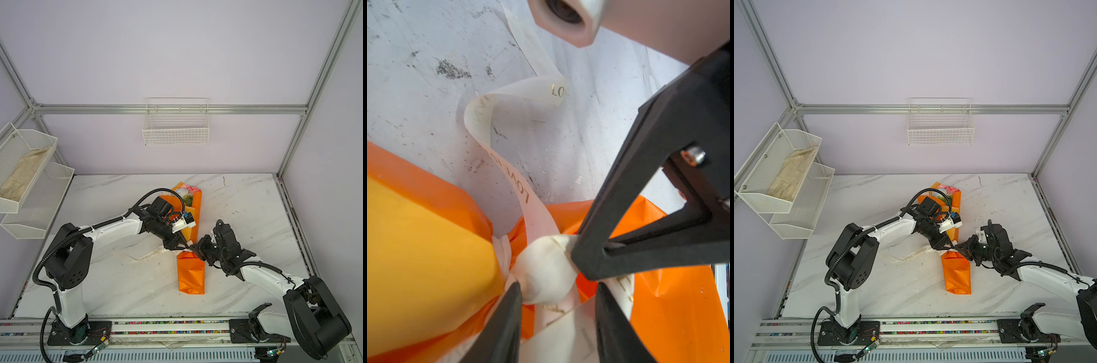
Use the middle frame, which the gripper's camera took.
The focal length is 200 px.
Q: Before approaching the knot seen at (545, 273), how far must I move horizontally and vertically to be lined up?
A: Left: 0.6cm, then up: 1.1cm
